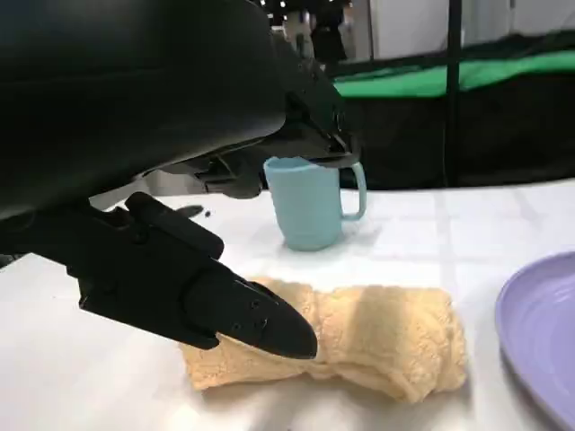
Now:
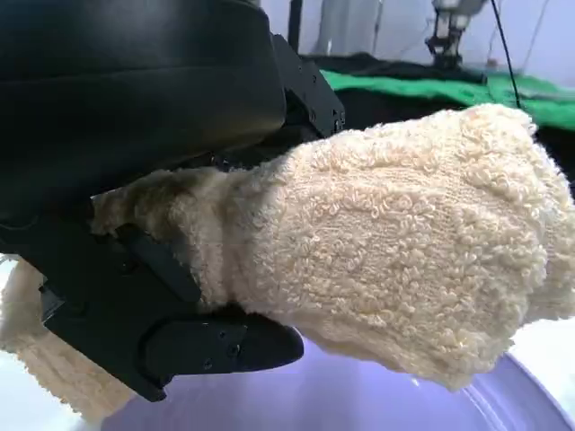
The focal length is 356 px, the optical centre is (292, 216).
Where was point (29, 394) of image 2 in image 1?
hidden
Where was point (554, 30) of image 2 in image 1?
out of view
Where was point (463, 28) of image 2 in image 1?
out of view
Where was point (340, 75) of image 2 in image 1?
[505, 63]
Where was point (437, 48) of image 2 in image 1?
out of view
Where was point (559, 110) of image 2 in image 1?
out of view
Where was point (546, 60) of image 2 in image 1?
out of view
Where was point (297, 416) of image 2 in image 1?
out of view
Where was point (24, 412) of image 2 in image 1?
hidden
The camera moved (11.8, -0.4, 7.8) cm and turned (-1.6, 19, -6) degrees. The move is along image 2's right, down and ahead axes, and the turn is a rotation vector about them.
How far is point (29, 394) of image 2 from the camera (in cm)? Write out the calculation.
Match in image 1: hidden, so can't triangulate
Estimated depth ~ 18.0 cm
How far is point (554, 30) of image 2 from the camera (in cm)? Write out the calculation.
Match in image 1: out of view, so can't triangulate
Estimated depth ~ 148.7 cm
